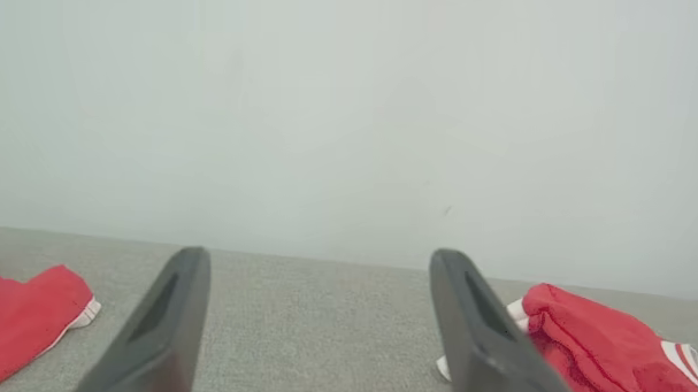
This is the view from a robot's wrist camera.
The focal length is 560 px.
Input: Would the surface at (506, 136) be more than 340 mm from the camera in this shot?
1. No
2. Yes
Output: 2. Yes
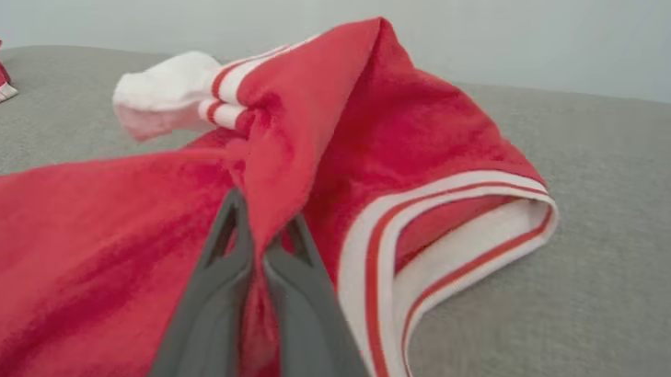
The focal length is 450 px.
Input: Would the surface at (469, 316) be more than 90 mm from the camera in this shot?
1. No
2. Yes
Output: 2. Yes
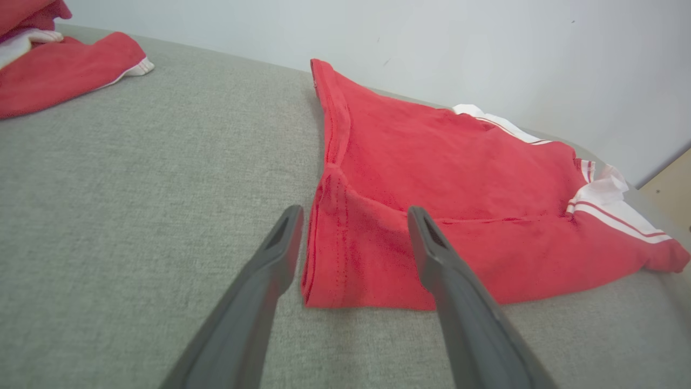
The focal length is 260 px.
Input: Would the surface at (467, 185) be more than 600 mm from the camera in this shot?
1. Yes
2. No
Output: 2. No
